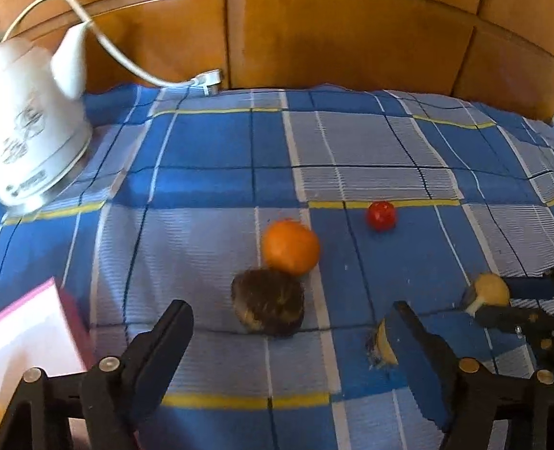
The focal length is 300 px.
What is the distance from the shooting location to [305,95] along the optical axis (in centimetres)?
36.7

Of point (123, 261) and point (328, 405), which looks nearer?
point (328, 405)

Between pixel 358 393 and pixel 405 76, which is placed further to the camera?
pixel 405 76

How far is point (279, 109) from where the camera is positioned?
346 mm

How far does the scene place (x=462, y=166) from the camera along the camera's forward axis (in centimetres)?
29.9

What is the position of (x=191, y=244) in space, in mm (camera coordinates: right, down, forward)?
(-65, 15, 219)

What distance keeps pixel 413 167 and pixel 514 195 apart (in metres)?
0.152

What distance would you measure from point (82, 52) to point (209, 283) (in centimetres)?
26.2

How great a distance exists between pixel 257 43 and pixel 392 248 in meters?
0.320

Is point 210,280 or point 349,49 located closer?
point 210,280

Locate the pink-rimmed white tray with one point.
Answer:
(13, 349)

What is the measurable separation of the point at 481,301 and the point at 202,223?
0.219 meters

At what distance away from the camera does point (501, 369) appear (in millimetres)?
160

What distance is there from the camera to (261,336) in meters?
0.183

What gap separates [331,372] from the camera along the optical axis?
16.9cm

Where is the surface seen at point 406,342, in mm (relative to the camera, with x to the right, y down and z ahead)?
(44, 41, 89)

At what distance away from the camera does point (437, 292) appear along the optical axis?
20.6 centimetres
